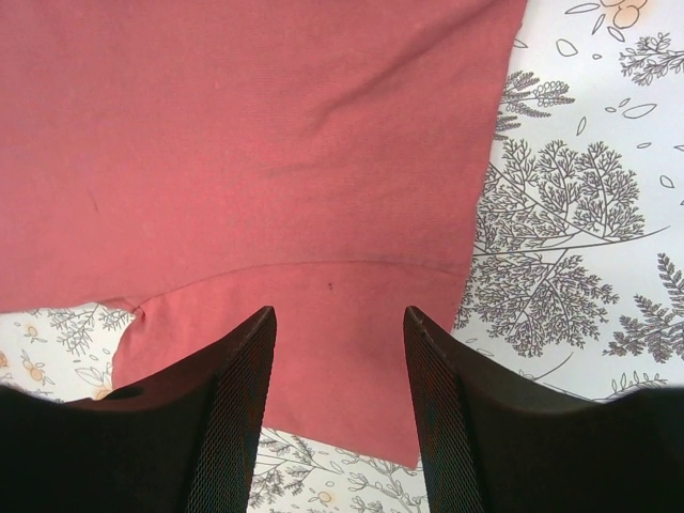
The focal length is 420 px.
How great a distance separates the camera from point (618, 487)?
0.038 meters

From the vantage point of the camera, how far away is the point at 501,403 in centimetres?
6.6

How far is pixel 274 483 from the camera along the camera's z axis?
29.9cm

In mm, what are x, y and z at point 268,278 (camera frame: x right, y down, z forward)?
(-42, 10, 241)

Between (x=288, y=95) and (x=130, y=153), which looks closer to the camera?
(x=288, y=95)

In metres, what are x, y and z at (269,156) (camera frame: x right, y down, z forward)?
(-0.038, -0.054, 0.217)

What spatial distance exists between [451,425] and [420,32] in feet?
0.536

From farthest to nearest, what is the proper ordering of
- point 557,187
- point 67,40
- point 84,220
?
point 84,220, point 67,40, point 557,187

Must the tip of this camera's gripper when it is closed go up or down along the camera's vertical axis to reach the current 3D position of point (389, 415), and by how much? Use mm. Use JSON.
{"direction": "down", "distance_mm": 72}

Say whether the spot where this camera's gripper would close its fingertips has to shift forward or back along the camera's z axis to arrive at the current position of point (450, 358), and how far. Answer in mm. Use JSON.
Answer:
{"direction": "back", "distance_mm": 54}

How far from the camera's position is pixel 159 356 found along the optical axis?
0.283 meters

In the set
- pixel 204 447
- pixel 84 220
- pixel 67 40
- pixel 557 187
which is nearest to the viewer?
pixel 204 447

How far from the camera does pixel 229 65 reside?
8.20 inches

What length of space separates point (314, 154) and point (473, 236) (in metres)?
0.087

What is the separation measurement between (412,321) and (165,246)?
18.1 cm

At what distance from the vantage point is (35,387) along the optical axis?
342 mm

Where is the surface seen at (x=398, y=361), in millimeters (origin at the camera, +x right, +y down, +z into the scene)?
(31, 56, 234)

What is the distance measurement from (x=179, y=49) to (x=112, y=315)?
182mm

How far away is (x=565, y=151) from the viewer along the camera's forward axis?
17.9 centimetres

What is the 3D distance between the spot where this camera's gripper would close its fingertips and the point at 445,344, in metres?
0.052

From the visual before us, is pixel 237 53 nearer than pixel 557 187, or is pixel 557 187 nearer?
pixel 557 187

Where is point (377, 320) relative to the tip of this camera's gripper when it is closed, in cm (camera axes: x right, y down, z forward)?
(2.1, 1.3, 7.9)

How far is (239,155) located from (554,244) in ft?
0.532

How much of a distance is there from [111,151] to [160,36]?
0.073m

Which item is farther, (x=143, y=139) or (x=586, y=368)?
(x=143, y=139)

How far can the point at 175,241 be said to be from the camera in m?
0.251

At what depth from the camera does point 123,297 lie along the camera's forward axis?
0.278 meters
